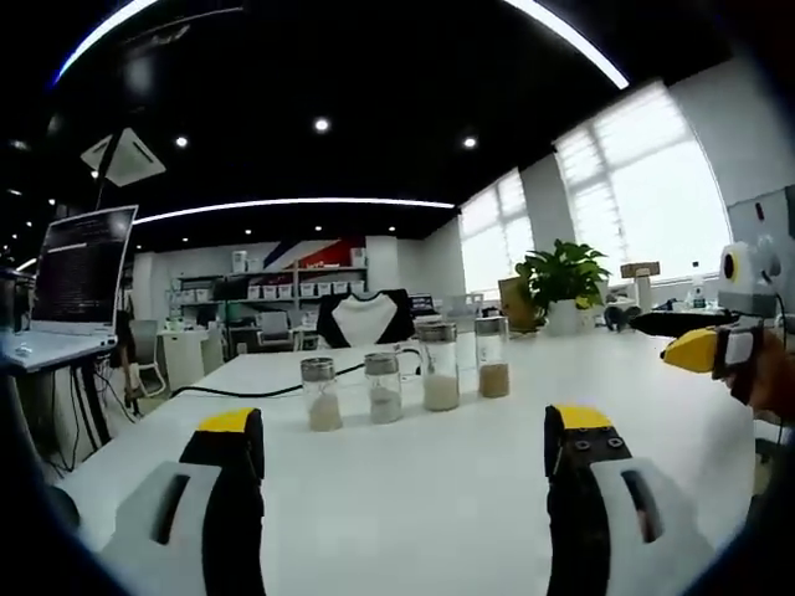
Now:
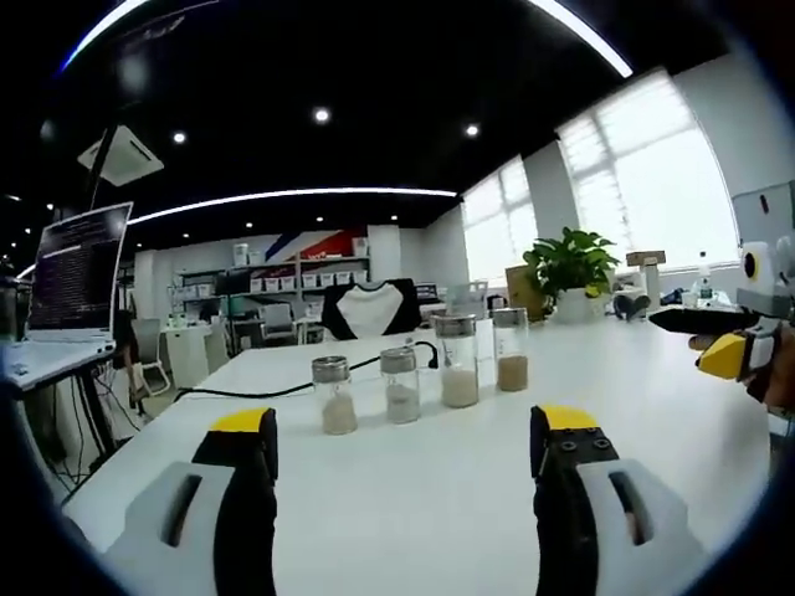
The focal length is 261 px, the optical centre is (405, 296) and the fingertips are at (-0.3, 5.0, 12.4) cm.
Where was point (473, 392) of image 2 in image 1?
[454, 397]
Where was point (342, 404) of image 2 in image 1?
[328, 403]
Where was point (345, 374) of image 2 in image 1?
[331, 374]
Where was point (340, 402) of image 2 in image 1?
[327, 402]
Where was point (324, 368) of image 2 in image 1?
[312, 367]
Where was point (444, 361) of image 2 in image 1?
[427, 367]
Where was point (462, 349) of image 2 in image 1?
[445, 356]
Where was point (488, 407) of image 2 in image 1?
[470, 412]
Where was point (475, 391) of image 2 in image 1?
[456, 396]
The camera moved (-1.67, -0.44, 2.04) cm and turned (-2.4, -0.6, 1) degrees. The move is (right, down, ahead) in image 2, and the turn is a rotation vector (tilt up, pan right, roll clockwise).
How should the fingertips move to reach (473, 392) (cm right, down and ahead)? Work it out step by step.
Match in image 1: (454, 397)
Lens distortion: too large to triangulate
Depth ≈ 32.9 cm
Right of the camera ≈ 9.3 cm
Down from the camera ≈ 13.2 cm
From the fingertips = (right, down, depth) − fingertips = (9.3, 13.2, 32.9) − (-0.3, 5.0, 12.4) = (9.6, 8.2, 20.5) cm
Between the fingers? no
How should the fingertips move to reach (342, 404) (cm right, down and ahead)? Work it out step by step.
Match in image 1: (328, 403)
Lens distortion: too large to triangulate
Depth ≈ 27.3 cm
Right of the camera ≈ -7.2 cm
Down from the camera ≈ 12.3 cm
From the fingertips = (right, down, depth) − fingertips = (-7.2, 12.3, 27.3) − (-0.3, 5.0, 12.4) = (-6.9, 7.3, 14.9) cm
Between the fingers? no
